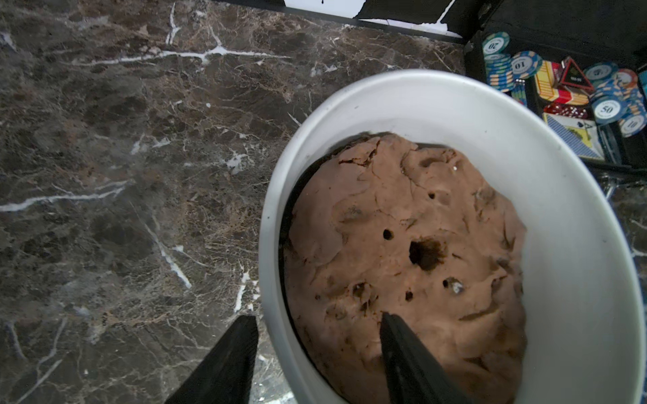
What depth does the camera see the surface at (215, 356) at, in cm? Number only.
7.1
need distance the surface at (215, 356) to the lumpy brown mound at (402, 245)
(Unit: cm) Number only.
11.5
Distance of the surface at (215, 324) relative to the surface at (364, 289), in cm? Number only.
18.2
